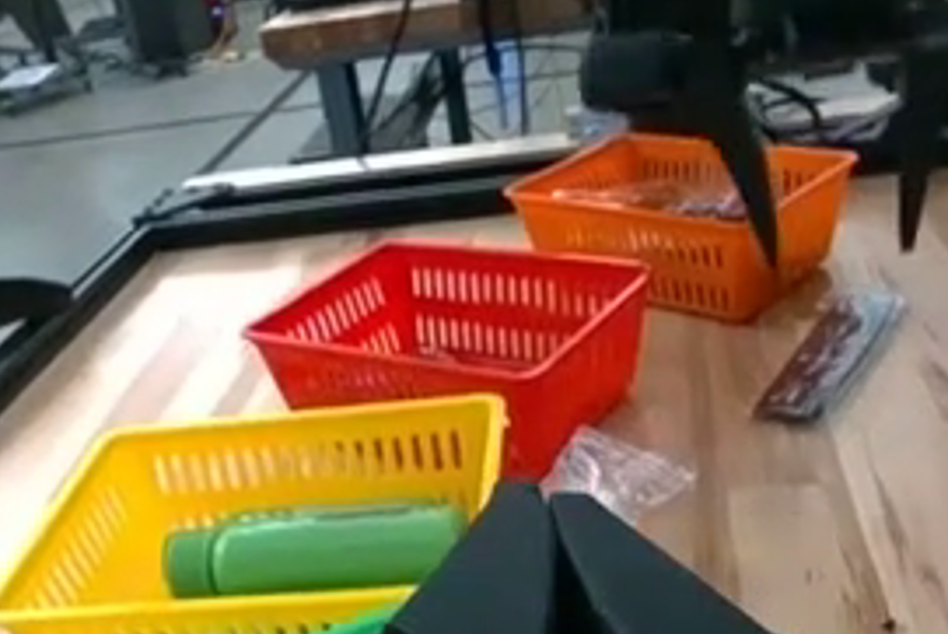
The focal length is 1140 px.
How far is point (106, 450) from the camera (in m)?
0.469
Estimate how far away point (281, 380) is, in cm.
55.2
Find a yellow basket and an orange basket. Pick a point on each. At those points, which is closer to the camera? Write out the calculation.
Yellow basket: pixel (225, 460), depth ≈ 47.4 cm
Orange basket: pixel (715, 281), depth ≈ 59.8 cm
Depths: 47.4 < 59.8
Answer: yellow basket
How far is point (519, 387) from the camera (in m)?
0.467
